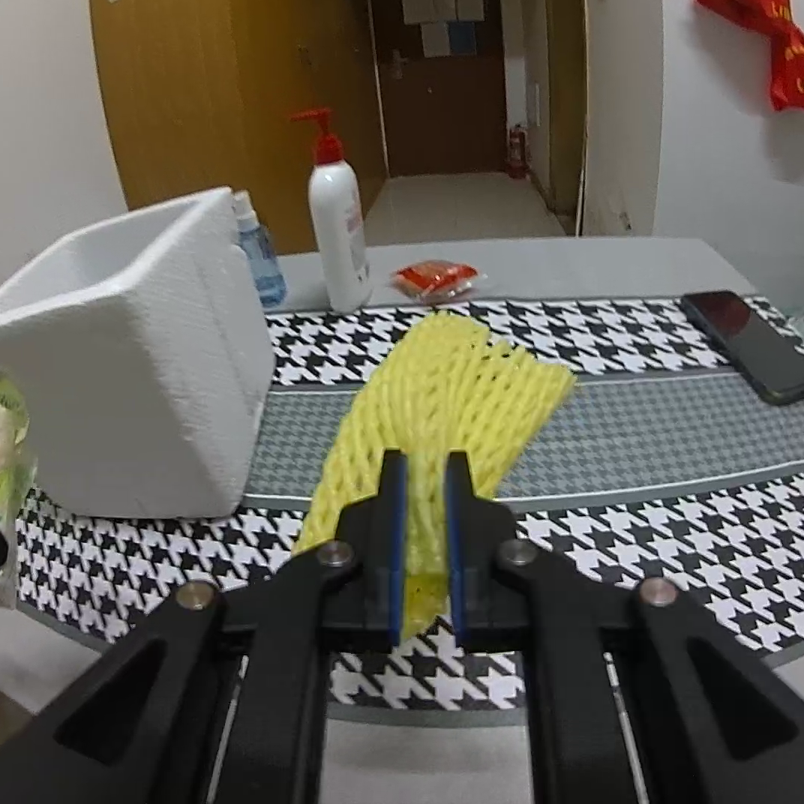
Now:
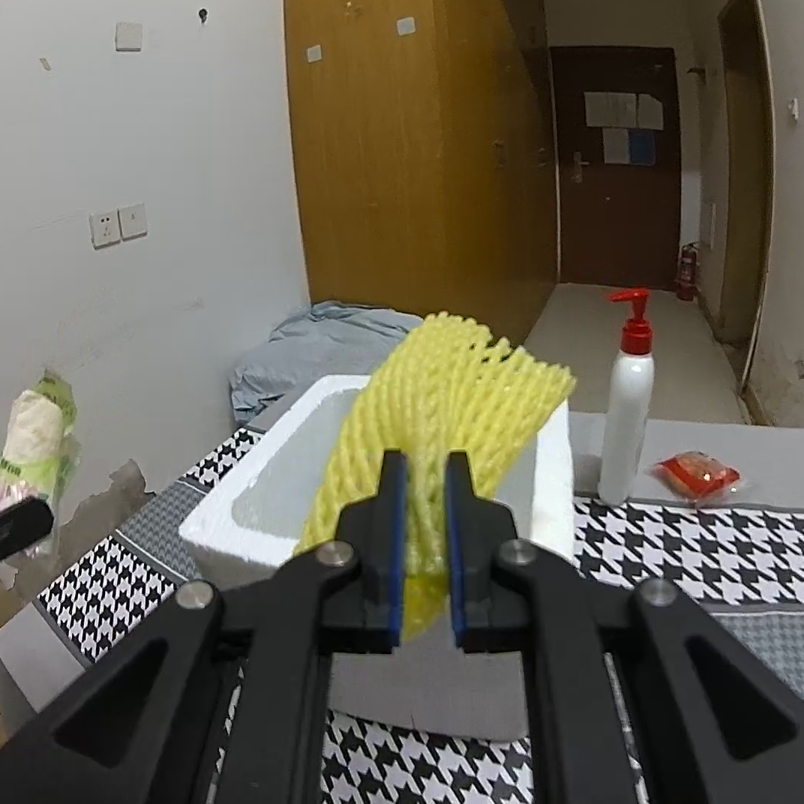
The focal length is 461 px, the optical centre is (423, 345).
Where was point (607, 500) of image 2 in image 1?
[339, 310]
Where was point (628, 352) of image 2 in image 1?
[319, 163]
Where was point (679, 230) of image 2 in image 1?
[506, 113]
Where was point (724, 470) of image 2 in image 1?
[457, 267]
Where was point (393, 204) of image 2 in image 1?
[195, 119]
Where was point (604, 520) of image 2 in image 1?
[335, 325]
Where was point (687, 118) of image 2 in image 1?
[509, 7]
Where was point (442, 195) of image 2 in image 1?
[239, 101]
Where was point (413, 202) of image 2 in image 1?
[213, 114]
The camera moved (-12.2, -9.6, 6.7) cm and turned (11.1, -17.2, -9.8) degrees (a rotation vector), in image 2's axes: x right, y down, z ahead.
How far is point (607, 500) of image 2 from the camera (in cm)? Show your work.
In image 1: (339, 310)
Lens distortion: too large to triangulate
Depth by eye ~ 39.6 cm
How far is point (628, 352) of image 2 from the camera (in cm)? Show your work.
In image 1: (319, 163)
Lens distortion: too large to triangulate
Depth by eye ~ 36.3 cm
